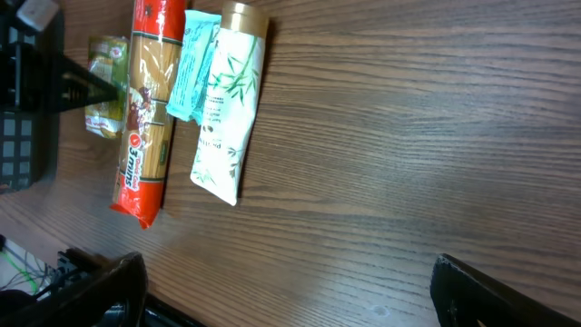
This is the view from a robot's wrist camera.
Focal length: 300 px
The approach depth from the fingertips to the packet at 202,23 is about 31 centimetres.
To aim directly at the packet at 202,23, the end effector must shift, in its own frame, up.
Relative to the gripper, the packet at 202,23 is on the left.
